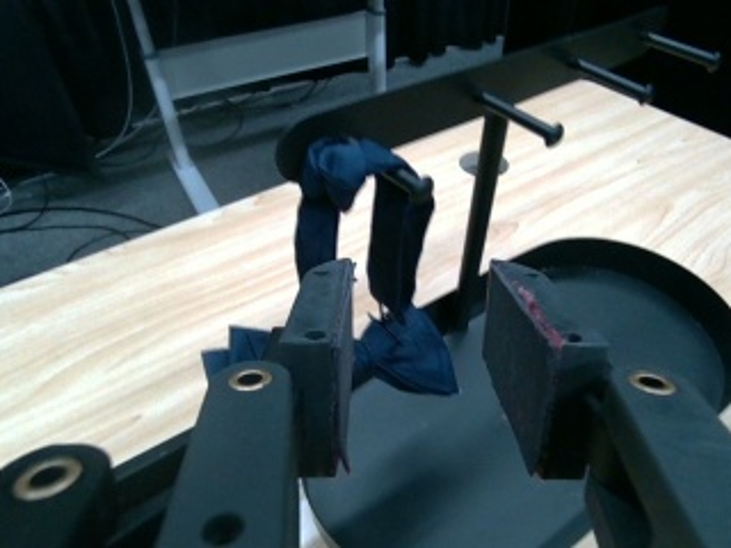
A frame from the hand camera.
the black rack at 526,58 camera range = 0.21 m.
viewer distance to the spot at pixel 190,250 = 0.42 m.
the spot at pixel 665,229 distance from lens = 0.42 m.
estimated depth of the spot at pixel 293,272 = 0.40 m.
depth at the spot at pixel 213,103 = 2.00 m.
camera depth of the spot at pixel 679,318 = 0.35 m.
